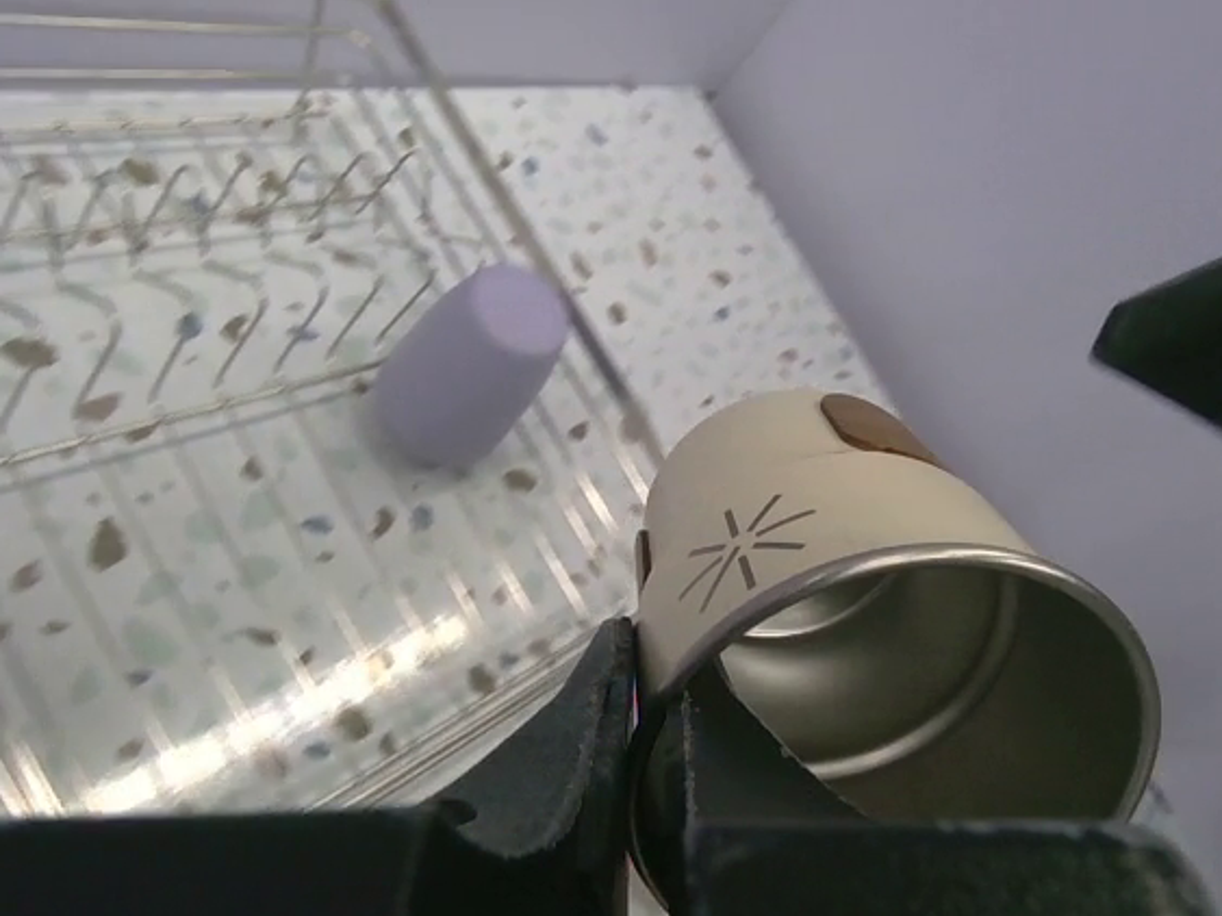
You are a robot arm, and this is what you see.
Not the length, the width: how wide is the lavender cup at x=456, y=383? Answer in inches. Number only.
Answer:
2.6
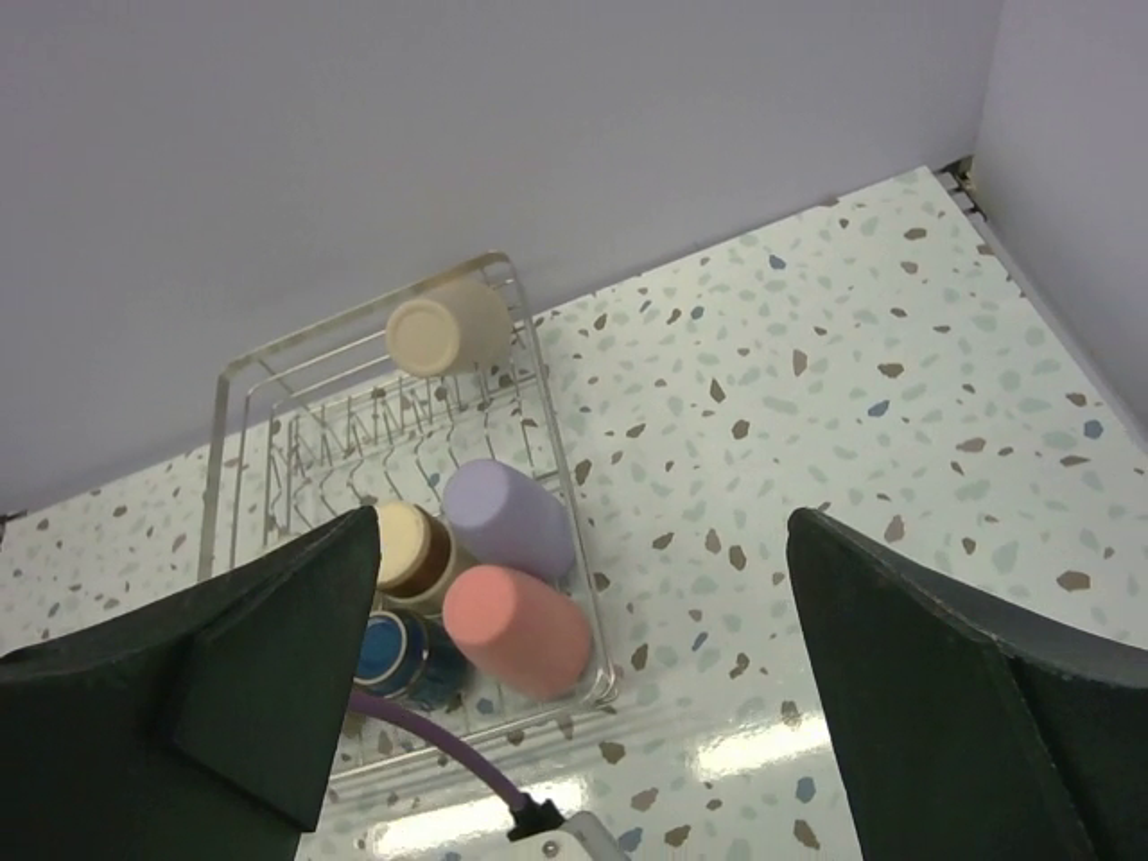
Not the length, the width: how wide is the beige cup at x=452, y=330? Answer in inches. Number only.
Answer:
2.7
